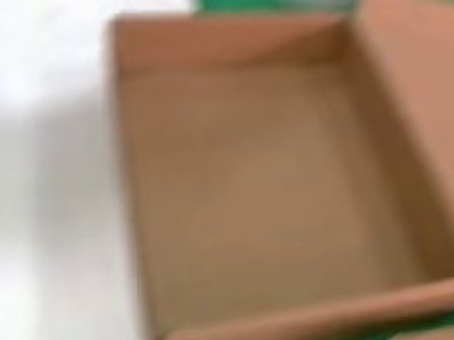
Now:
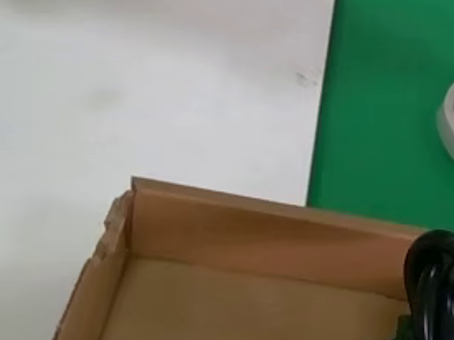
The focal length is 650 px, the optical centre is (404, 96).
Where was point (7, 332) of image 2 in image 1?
[66, 121]
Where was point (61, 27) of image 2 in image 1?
out of view
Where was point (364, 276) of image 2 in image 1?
[252, 52]
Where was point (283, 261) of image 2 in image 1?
[205, 52]
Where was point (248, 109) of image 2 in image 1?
out of view
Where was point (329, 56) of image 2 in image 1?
out of view
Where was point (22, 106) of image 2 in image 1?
[8, 23]
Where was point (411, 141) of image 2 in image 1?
out of view
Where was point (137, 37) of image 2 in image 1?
out of view
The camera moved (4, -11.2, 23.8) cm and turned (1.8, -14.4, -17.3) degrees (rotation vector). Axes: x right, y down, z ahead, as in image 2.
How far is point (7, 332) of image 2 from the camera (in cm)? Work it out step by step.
In image 1: (66, 121)
Lens distortion: too large to triangulate
Depth by eye ≈ 24.9 cm
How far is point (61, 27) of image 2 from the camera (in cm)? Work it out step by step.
In image 1: out of view, so can't triangulate
Depth by eye ≈ 35.0 cm
